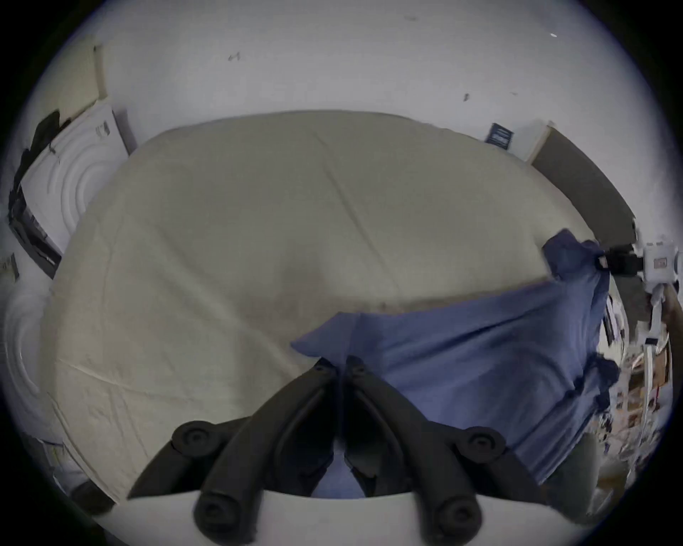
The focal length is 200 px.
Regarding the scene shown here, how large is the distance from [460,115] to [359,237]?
3.091ft

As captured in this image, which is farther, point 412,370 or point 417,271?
point 417,271

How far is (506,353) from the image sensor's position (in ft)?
0.567

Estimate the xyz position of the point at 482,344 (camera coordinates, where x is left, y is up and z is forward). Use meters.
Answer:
(-0.152, -0.076, 0.176)

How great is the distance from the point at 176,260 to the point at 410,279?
0.302 metres

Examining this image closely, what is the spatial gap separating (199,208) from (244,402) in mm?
284

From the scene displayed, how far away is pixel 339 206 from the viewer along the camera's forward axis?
27.8cm

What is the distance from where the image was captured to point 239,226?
0.799 feet

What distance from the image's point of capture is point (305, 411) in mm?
64

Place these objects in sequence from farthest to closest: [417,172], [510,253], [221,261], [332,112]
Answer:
[332,112], [417,172], [510,253], [221,261]

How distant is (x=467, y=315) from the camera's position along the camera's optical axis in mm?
188

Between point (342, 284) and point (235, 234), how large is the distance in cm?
15.3

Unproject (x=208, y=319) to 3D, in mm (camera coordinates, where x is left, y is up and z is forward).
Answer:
(142, -48, 181)

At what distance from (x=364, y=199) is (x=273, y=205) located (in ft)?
0.442

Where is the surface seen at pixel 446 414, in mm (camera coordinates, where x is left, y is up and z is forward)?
(-100, -135, 146)

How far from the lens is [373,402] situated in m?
0.067

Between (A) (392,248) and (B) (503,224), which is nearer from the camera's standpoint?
(A) (392,248)

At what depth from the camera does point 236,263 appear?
21.6 centimetres

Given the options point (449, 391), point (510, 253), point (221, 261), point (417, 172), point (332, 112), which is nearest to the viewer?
point (449, 391)

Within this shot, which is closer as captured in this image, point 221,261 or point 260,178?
point 221,261

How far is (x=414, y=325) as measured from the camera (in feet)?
0.593

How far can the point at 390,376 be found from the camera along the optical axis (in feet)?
0.517

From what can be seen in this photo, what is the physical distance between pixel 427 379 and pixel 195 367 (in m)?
0.229
